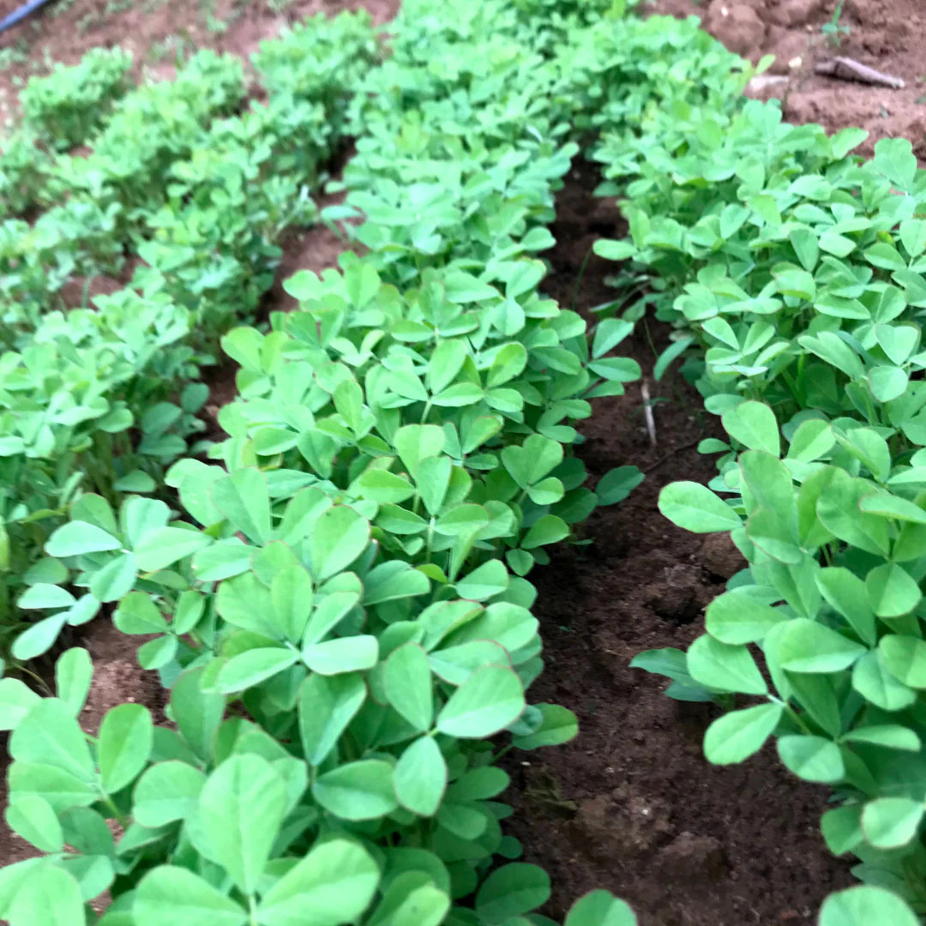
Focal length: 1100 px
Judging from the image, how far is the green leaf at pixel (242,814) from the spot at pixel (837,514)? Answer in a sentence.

The distance separating the green leaf at pixel (242,814) and the spot at pixel (837,514) is roughly 13.8 centimeters.

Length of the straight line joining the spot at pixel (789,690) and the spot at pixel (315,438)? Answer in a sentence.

As the crow flies, the spot at pixel (789,690) to the spot at pixel (315,438) is 12.8 centimeters.

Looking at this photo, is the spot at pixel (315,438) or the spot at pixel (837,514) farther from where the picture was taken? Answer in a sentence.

Of the pair the spot at pixel (315,438) and the spot at pixel (837,514), the one farther out is the spot at pixel (315,438).

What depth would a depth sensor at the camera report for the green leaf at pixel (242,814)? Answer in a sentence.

Relative to the camera, the green leaf at pixel (242,814) sits at a depth of 21.1 centimeters.

